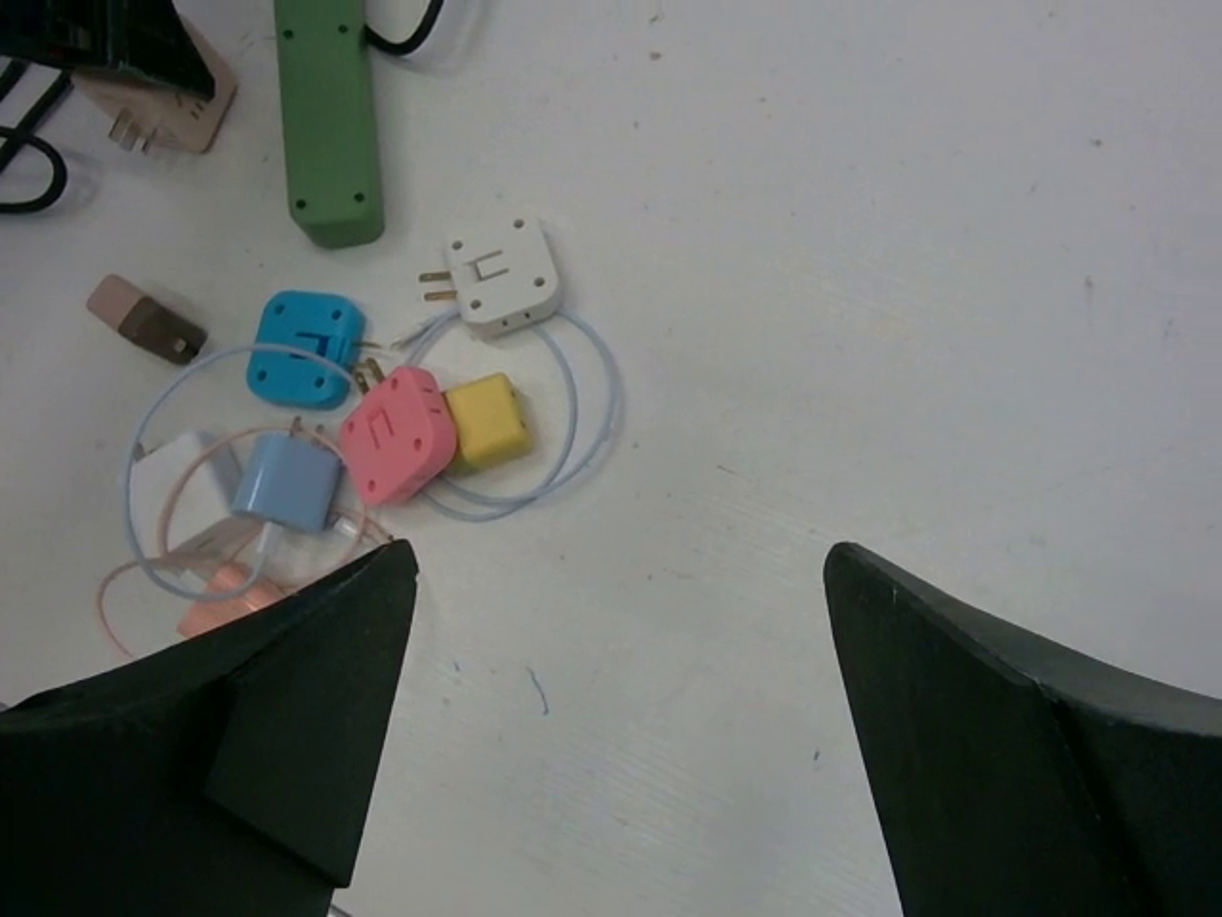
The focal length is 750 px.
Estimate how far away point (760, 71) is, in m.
0.430
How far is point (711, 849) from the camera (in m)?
0.343
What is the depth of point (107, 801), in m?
0.062
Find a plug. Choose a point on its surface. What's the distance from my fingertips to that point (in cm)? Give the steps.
Where the fingertips would meet: at (619, 561), depth ≈ 14.9 cm
Plug: at (503, 272), depth ≈ 40.4 cm
Ahead = object depth - fingertip depth = 40.4 - 14.9 = 25.5 cm
Right of the fingertips ≈ -6.5 cm
Down from the fingertips ≈ -12.4 cm
Distance = √(ahead² + right² + down²) = √(25.5² + (-6.5)² + (-12.4)²) = 29.1 cm
